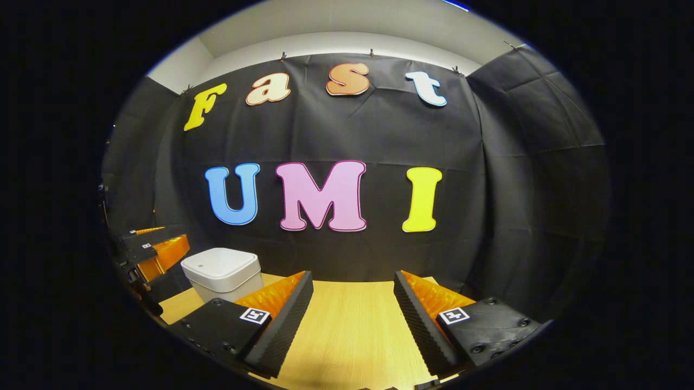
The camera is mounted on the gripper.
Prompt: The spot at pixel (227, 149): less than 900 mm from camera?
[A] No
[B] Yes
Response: [B]

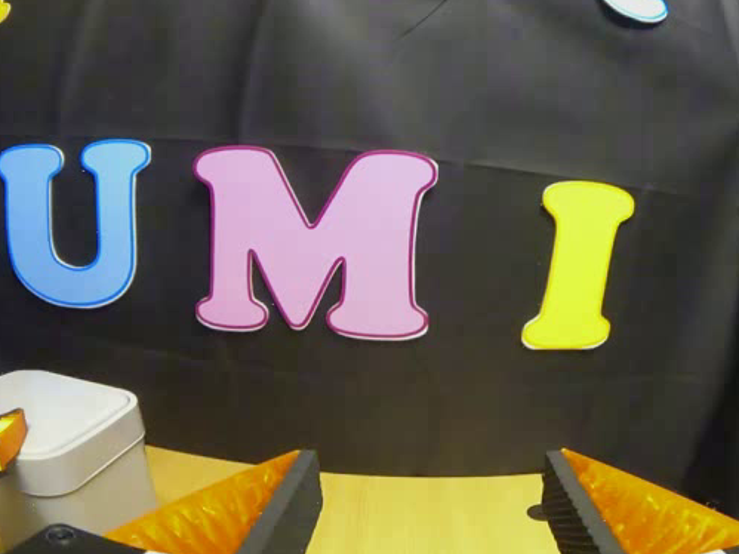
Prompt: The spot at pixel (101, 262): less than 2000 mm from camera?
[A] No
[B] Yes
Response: [B]

